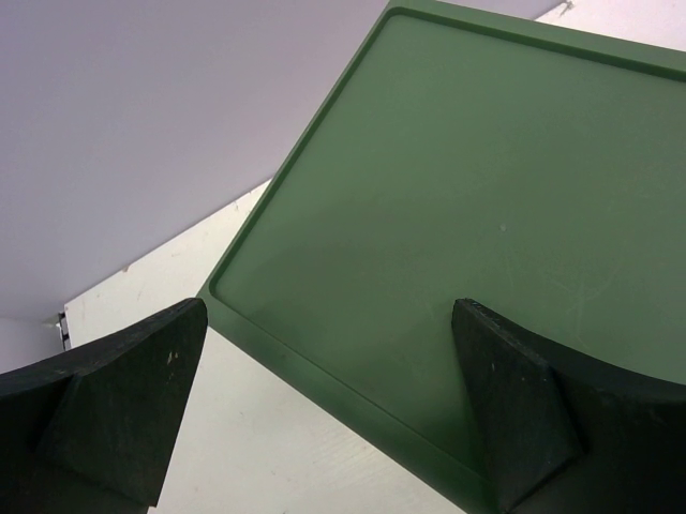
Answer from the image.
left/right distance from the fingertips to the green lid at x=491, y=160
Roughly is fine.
Around 0.06m to the right.
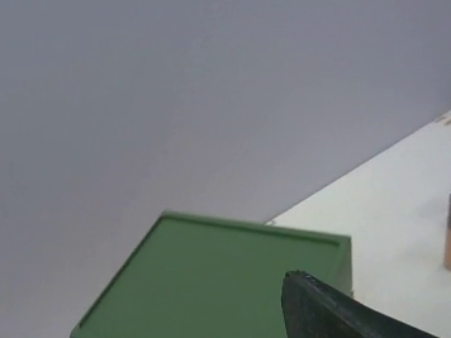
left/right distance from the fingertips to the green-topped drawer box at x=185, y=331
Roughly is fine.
Around 0.03m to the right.
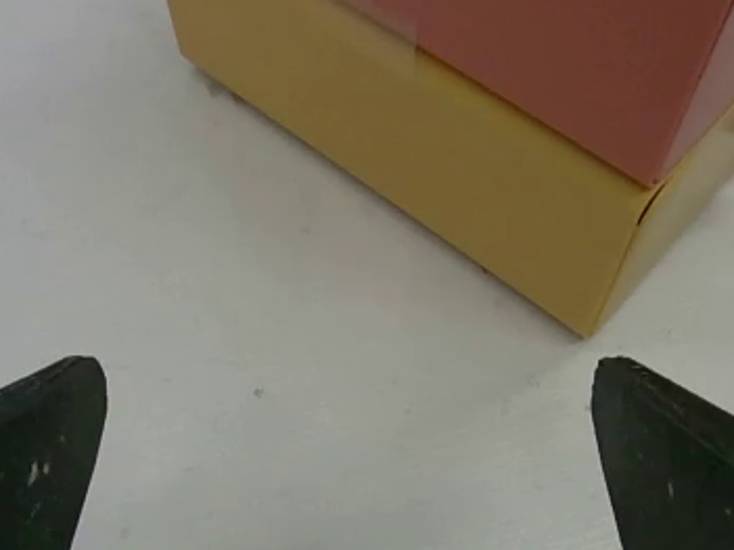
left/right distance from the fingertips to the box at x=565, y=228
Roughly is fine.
Around 0.06m to the right.
